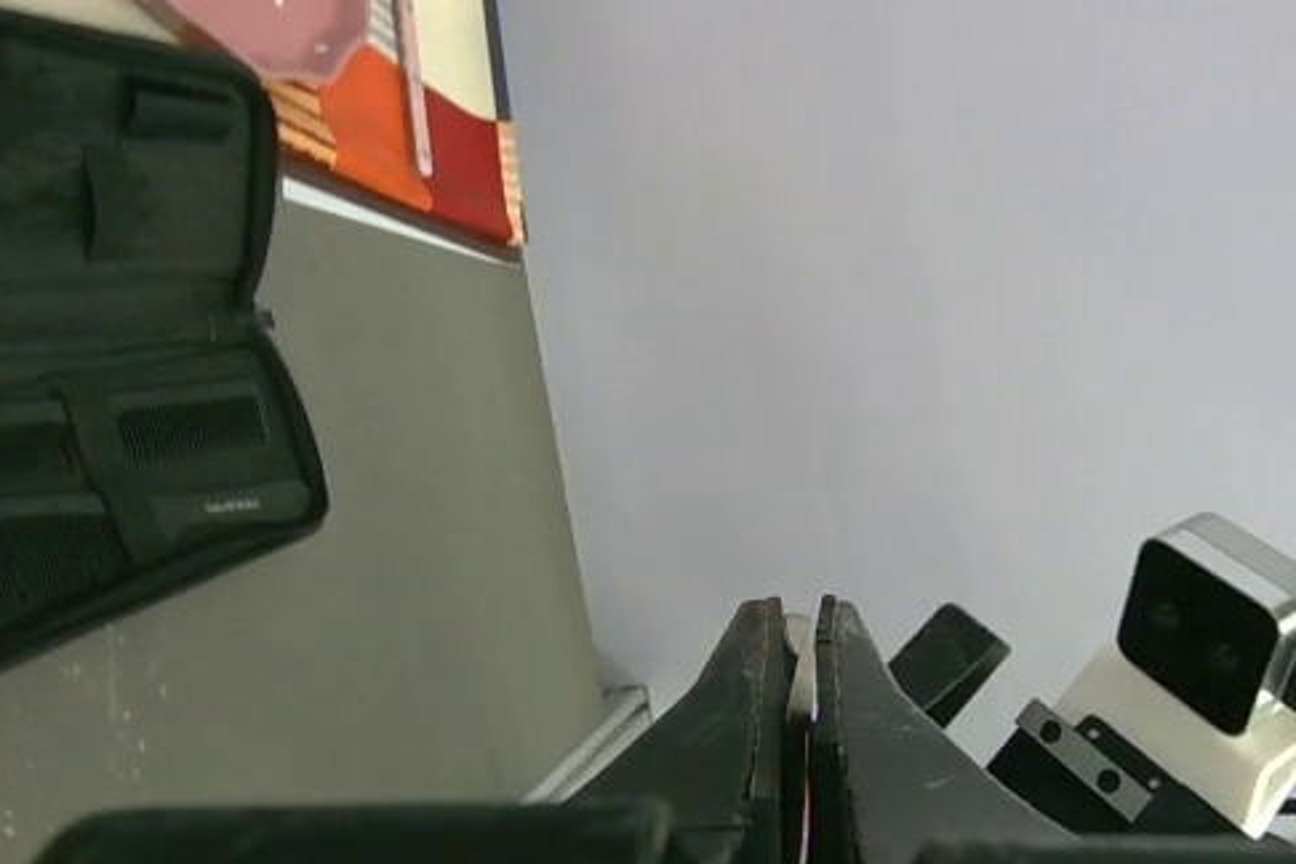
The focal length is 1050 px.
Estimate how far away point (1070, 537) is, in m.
0.768
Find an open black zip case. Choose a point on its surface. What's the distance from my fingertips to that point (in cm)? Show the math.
Where the fingertips would meet: at (804, 626), depth ~ 14.9 cm
Open black zip case: at (92, 385), depth ~ 38.4 cm
Forward = object depth - fingertip depth = 38.4 - 14.9 = 23.5 cm
Right of the fingertips ~ -26.4 cm
Down from the fingertips ~ -5.9 cm
Straight-line distance = sqrt(forward**2 + right**2 + down**2) = sqrt(23.5**2 + (-26.4)**2 + (-5.9)**2) = 35.8 cm
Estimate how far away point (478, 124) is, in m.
0.699
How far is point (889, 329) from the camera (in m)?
0.772
